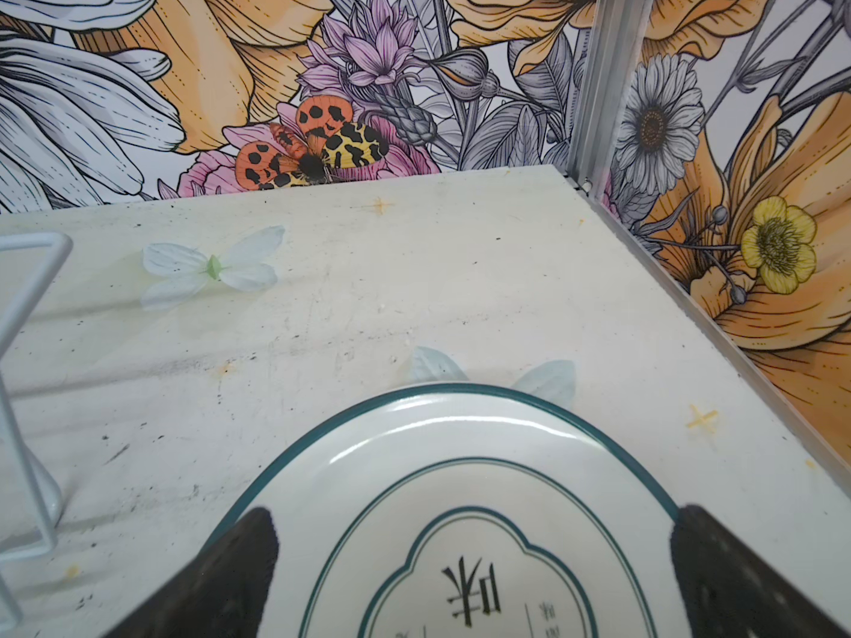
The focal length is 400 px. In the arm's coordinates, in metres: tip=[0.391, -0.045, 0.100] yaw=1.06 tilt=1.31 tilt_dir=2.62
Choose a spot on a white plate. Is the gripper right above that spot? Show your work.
White plate: at (468, 516)
Going straight down, the gripper lands at: (464, 610)
Gap right in the picture ≈ 0.001 m
Gap up in the picture ≈ 0.029 m
Picture right, in the arm's axes = (cos(yaw), sin(yaw)) = (cos(1.06), sin(1.06)) = (0.489, 0.872)
Picture up, in the arm's axes = (-sin(yaw), cos(yaw)) = (-0.872, 0.489)
Move = gap right · picture right + gap up · picture up = 0.001 · (0.489, 0.872) + 0.029 · (-0.872, 0.489) = (-0.025, 0.015) m
Goal = tip + move = (0.391, -0.045) + (-0.025, 0.015) = (0.366, -0.030) m
Distance to move = √((-0.025)² + 0.015²) = 0.029 m
Lined up (within 0.02 m)? 0.029 ≥ 0.02, so no
